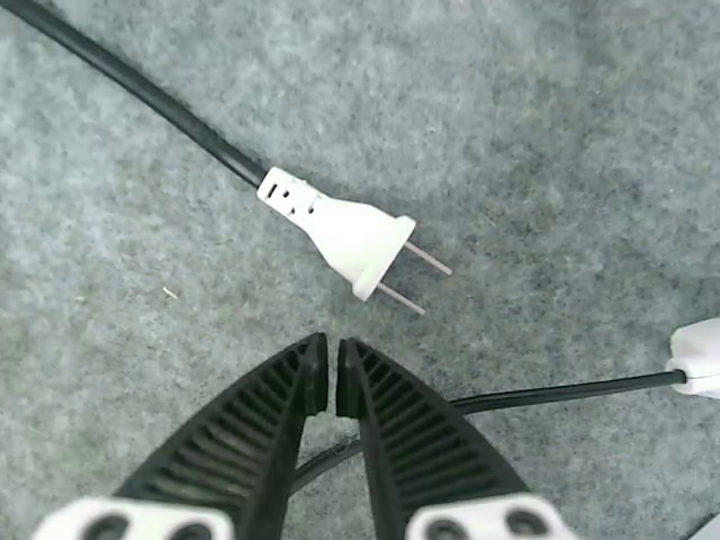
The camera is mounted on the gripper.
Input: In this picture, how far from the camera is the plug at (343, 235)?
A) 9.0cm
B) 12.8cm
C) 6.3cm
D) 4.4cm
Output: B
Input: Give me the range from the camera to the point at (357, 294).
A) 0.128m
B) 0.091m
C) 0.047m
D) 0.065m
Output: A
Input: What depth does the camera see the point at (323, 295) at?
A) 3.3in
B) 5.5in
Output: B
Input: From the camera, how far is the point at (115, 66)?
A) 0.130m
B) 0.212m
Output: A
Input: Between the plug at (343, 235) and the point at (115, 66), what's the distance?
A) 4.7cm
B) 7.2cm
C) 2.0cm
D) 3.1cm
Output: B
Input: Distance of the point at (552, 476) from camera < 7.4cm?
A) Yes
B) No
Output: B
